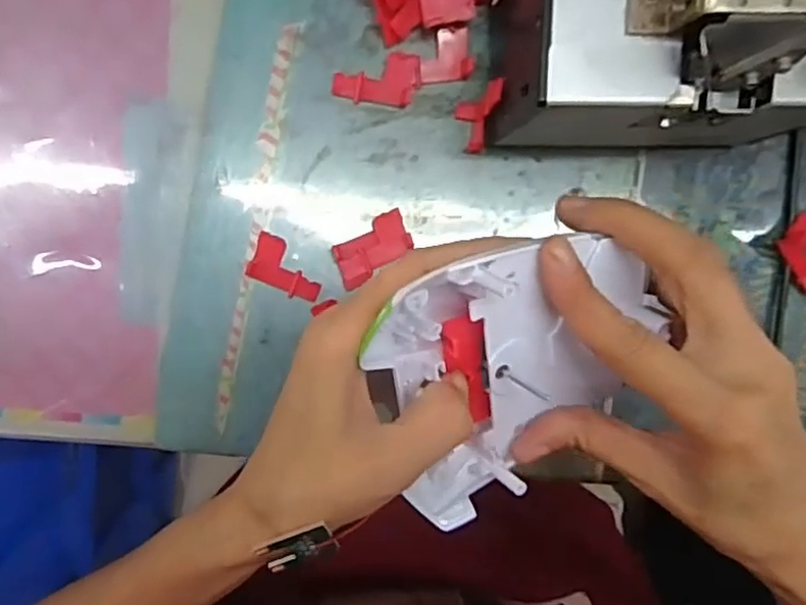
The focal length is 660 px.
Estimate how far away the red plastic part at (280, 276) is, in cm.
32.3
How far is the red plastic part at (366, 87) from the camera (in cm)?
31.1
